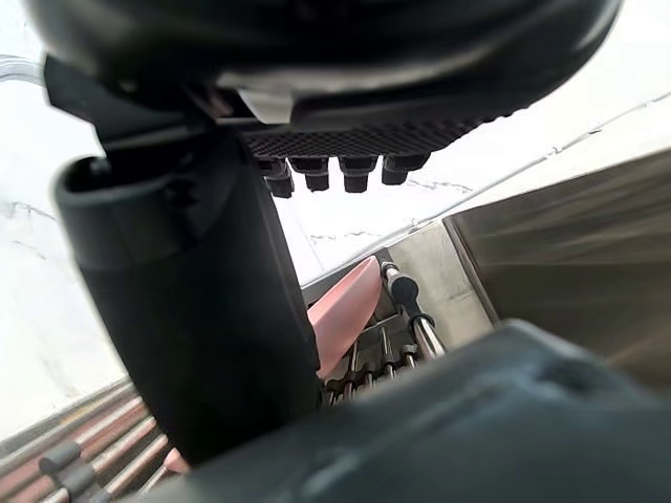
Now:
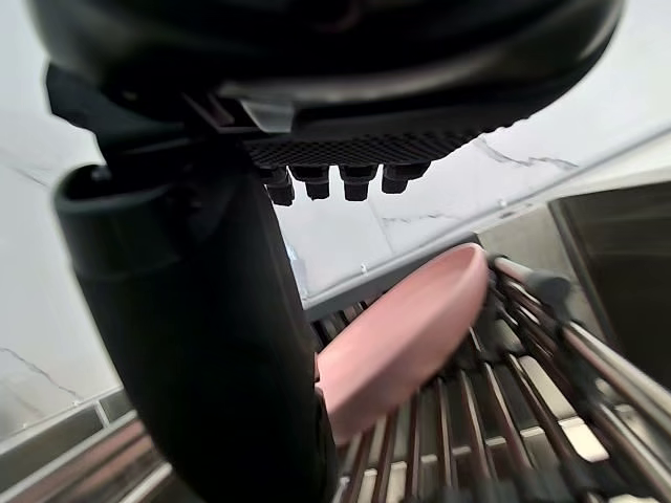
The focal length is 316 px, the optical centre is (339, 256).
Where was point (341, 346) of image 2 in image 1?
hidden
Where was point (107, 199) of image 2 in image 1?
on the gripper
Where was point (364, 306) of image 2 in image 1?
hidden
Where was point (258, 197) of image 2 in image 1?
on the gripper
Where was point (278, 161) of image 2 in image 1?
on the gripper
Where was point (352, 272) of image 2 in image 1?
hidden
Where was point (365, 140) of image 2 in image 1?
on the gripper
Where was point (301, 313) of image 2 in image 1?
on the gripper
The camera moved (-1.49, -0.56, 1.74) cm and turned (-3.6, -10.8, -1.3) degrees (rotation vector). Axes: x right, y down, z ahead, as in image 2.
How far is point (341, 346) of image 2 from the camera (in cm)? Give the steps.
Match in image 1: hidden, so can't triangulate
Estimated depth ≈ 27.6 cm
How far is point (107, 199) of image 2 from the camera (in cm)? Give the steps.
Match in image 1: it moves with the camera, so can't triangulate
Estimated depth ≈ 4.4 cm
